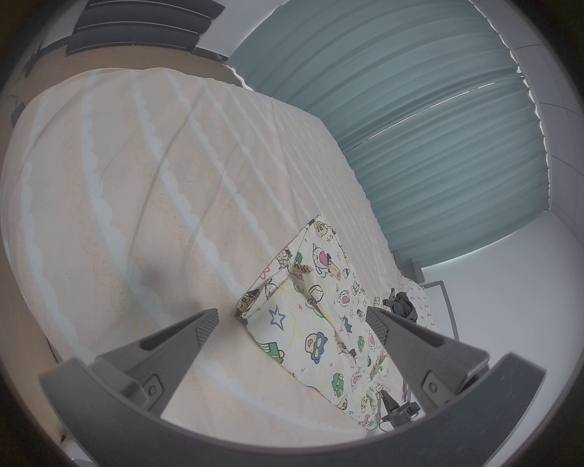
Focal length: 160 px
[request] How far is the surface at <383, 222> away from the surface at <408, 264> in centimetres?
[reply] ~72.4 cm
[request] How far is the surface at <225, 257> from the surface at <407, 157> in centimetres?
[reply] It's about 161.6 cm.
[request] From where the camera sits, does the surface at <407, 157> lie nearer than the surface at <236, 251>?
[reply] Nope.
[request] Is distance camera to the surface at <408, 264> smaller than 300 cm?
[reply] Yep.
[request] Compare the surface at <383, 222> with the surface at <225, 257>: which one is closer to the camera?
[reply] The surface at <225, 257> sits closer.
